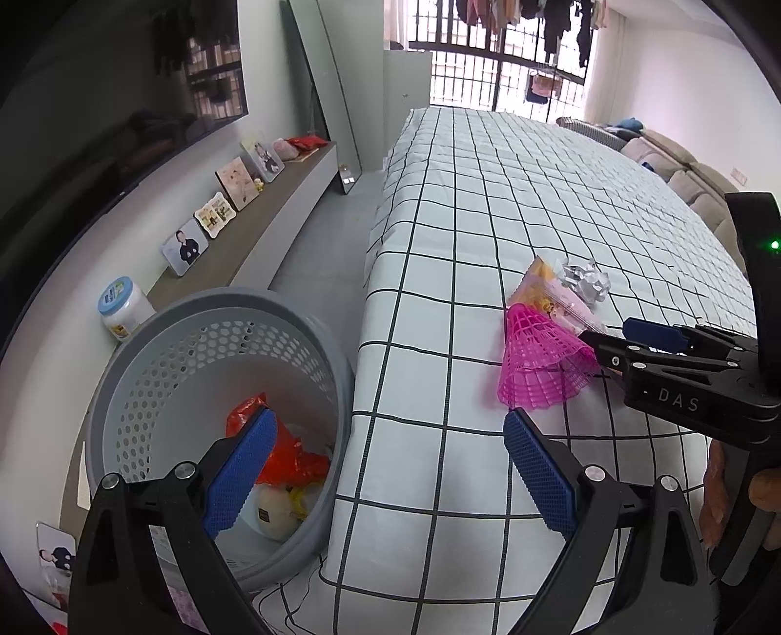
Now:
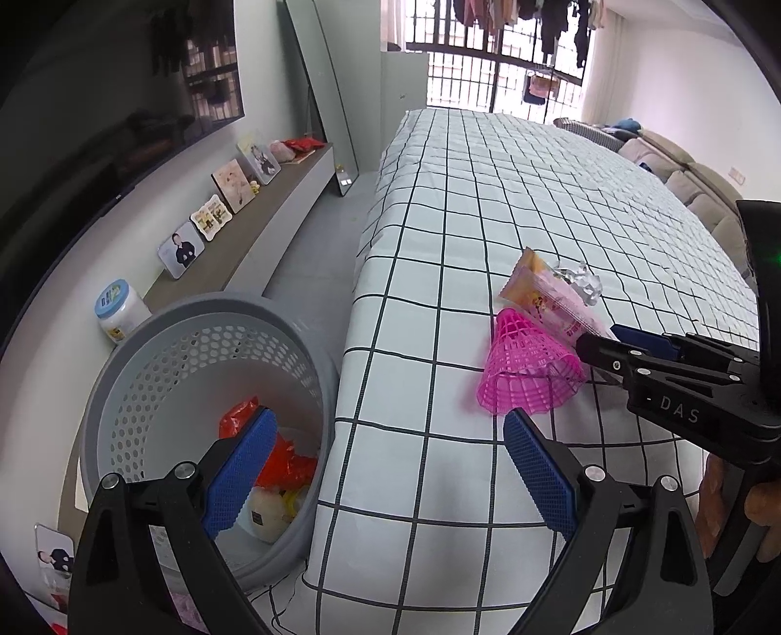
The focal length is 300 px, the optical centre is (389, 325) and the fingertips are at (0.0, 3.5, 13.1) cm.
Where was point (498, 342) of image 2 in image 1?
[512, 336]
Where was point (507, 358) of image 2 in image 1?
[521, 352]
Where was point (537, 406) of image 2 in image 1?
[553, 398]
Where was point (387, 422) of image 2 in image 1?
[405, 415]
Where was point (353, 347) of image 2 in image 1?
[369, 341]
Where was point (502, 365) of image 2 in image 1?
[517, 359]
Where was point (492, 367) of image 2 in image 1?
[508, 361]
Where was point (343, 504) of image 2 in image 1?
[363, 498]
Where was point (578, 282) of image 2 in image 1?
[587, 279]
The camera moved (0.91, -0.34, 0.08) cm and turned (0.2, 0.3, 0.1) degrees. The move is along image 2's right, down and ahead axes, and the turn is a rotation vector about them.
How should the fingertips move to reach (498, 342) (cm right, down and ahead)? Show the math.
Same point in image 1: (512, 336)
Lens distortion: too large to triangulate
Depth by eye ~ 18.1 cm
Right of the camera ~ 6.9 cm
Down from the camera ~ 1.0 cm
From the fingertips = (right, down, depth) - fingertips = (6.9, 1.0, 18.1) - (0.0, 3.5, 13.1) = (6.9, -2.5, 5.0) cm
Between the fingers? no
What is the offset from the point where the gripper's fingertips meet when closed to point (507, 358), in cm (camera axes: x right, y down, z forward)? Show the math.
Same point in image 1: (521, 352)
Lens distortion: too large to triangulate
Depth by eye ~ 17.4 cm
Right of the camera ~ 7.3 cm
Down from the camera ~ 2.0 cm
From the fingertips = (right, down, depth) - fingertips = (7.3, 2.0, 17.4) - (0.0, 3.5, 13.1) = (7.3, -1.5, 4.3) cm
Between the fingers? no
